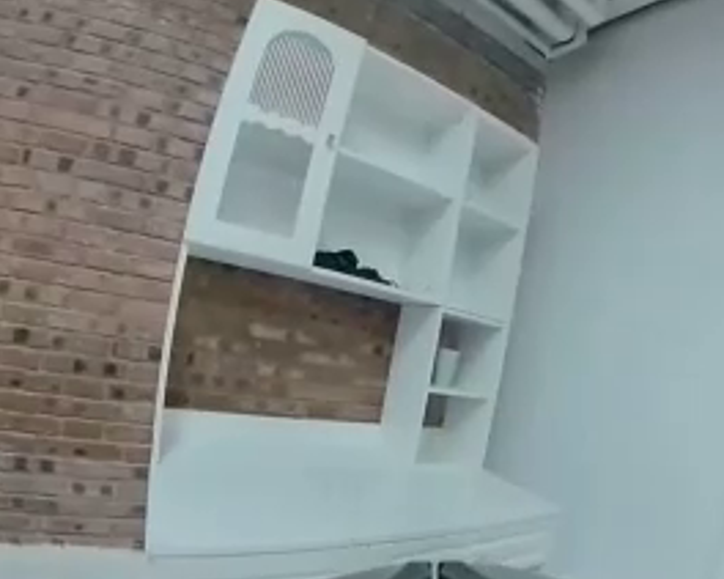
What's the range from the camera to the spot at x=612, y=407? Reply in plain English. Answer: The depth is 1.24 m.
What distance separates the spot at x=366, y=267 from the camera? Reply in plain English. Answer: 1.34 m.
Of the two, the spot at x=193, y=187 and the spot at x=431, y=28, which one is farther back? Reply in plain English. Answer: Probably the spot at x=431, y=28.
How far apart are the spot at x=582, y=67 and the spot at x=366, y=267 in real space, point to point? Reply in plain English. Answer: It comes to 1.50 m.
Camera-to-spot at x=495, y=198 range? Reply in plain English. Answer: I'd estimate 1.50 m.
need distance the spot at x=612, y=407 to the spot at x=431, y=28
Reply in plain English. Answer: Looks like 1.66 m.
